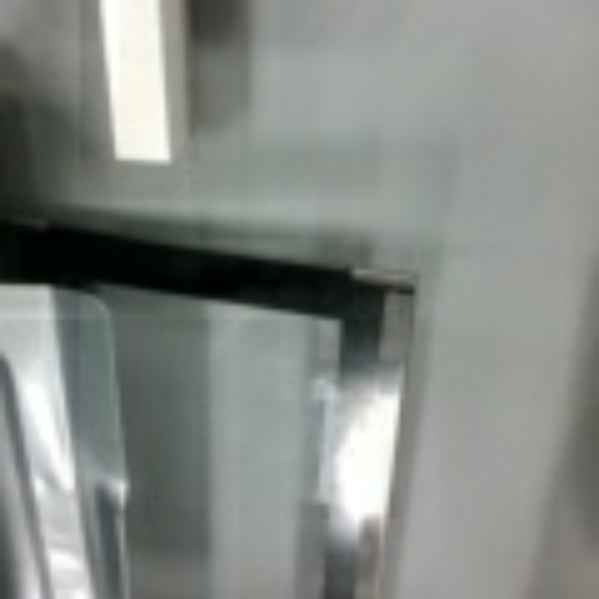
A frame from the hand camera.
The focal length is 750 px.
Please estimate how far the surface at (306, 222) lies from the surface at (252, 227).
roughly 2.6 cm
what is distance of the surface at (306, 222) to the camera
roughly 34.9 cm
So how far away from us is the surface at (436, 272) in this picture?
roughly 35.2 cm
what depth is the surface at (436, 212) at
roughly 33.9 cm
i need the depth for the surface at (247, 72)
roughly 32.2 cm
